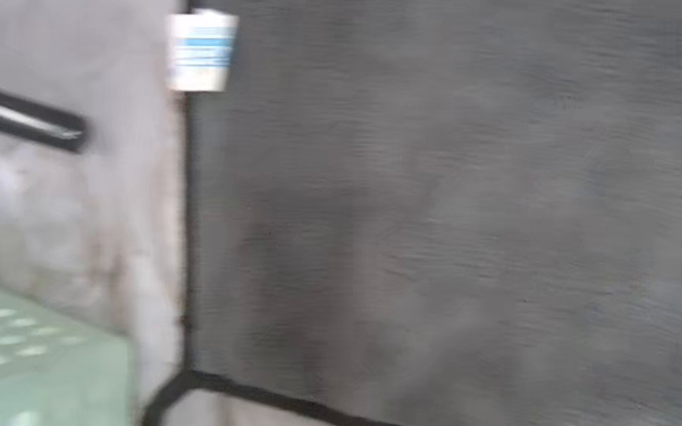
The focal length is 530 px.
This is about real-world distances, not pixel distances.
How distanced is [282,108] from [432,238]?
71mm

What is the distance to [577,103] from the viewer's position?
0.15 meters

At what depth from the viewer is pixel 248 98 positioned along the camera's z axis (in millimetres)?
206

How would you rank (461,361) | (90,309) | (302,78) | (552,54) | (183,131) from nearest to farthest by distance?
(552,54), (461,361), (302,78), (183,131), (90,309)

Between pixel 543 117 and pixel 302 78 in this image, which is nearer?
pixel 543 117

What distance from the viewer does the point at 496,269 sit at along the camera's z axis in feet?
0.54

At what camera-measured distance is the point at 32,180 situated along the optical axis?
26.9 cm

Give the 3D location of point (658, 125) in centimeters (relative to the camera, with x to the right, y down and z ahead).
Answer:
(8.9, -2.3, 13.8)

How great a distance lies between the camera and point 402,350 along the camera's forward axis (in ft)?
0.60

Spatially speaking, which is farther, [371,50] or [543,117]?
[371,50]

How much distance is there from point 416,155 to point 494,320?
57 millimetres

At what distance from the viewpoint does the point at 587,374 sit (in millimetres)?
152

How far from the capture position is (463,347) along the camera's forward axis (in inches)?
6.78

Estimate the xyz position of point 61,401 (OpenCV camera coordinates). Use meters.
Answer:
(-0.104, 0.069, 0.216)

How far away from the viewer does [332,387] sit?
0.653 feet

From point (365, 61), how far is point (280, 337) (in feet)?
0.33

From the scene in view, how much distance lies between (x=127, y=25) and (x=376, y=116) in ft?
0.38

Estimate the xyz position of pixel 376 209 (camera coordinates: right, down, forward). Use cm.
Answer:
(1.4, -0.1, 18.3)

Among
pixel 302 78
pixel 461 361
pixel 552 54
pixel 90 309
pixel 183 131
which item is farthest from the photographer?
pixel 90 309

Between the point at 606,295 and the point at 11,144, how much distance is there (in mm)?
265

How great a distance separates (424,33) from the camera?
0.17m

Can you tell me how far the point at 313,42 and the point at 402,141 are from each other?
0.151 feet

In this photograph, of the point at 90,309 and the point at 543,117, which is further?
the point at 90,309
